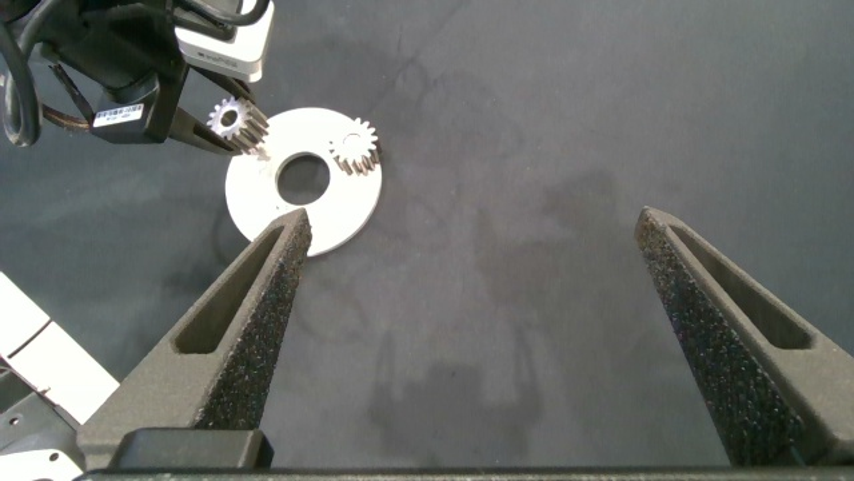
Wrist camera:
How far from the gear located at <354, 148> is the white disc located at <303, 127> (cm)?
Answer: 6.3 centimeters
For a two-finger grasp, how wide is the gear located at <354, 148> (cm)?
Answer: 4.1 centimeters
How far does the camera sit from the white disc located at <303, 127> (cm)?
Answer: 39.4 centimeters
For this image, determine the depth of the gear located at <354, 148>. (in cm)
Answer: 36.8 centimeters
